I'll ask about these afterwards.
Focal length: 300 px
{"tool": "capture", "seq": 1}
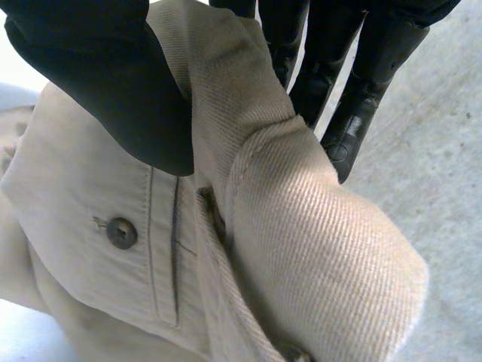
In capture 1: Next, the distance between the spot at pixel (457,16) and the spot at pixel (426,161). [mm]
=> 287
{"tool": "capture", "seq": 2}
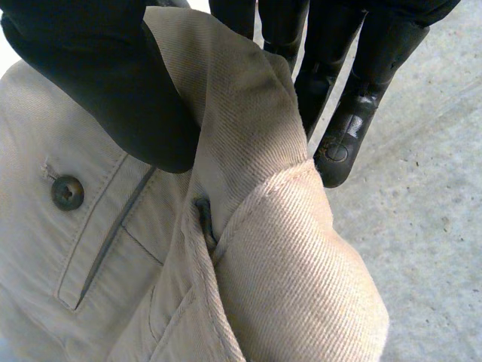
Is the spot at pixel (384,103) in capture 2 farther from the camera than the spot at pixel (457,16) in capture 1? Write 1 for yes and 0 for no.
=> 1
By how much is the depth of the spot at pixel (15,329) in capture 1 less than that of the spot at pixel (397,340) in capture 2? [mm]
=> 310
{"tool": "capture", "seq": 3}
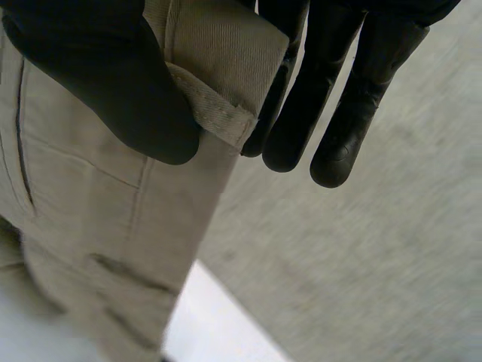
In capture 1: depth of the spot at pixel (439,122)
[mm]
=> 580
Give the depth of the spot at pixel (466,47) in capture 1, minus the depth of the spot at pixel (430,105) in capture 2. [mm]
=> -87
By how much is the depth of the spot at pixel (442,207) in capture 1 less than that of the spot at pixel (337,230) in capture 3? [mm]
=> 118
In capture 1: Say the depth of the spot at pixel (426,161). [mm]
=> 587
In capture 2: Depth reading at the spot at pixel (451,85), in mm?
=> 638
